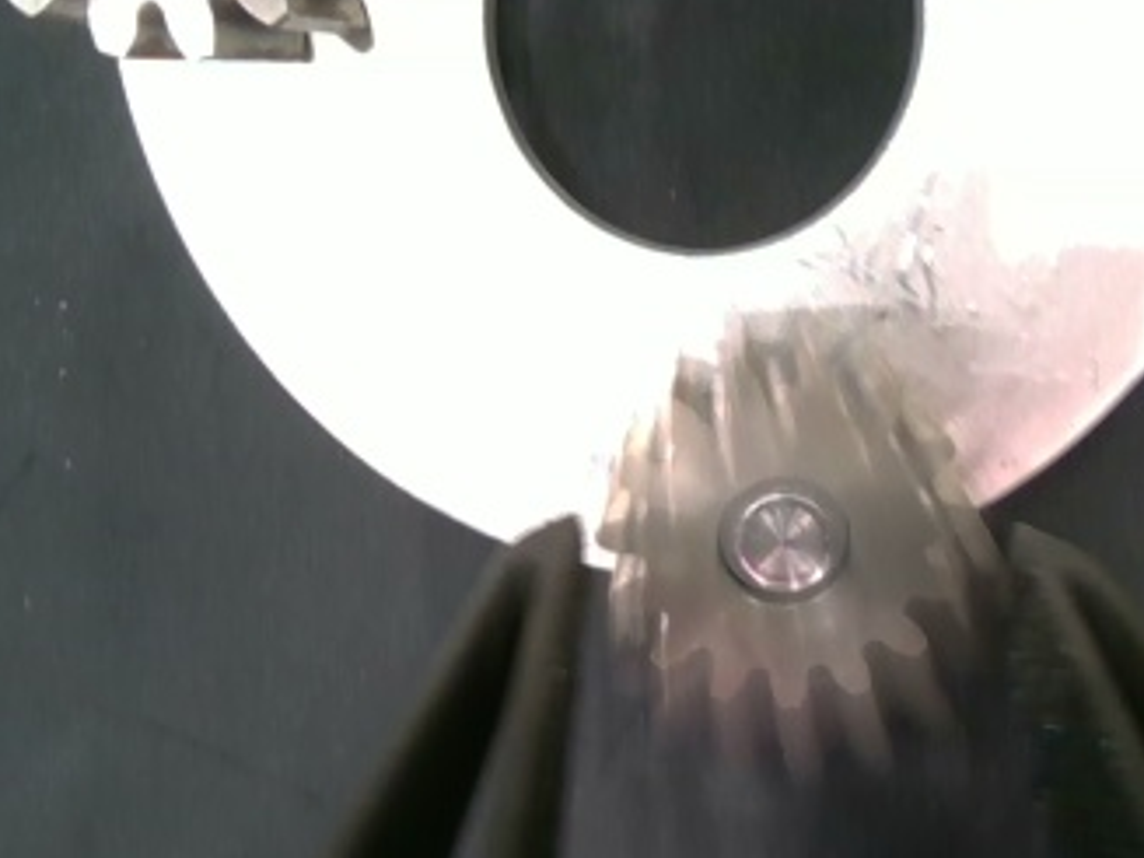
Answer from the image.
Question: Estimate depth: the pin. [cm]
Answer: 11.2

Question: How far is the smaller gear from me, looking through this camera? [cm]
Answer: 11.5

Question: What is the true 3D distance from the pin near (781, 541) to the smaller gear near (799, 684)? [cm]
Answer: 1.5

Question: narrower than 3 cm, the pin?
Answer: Yes.

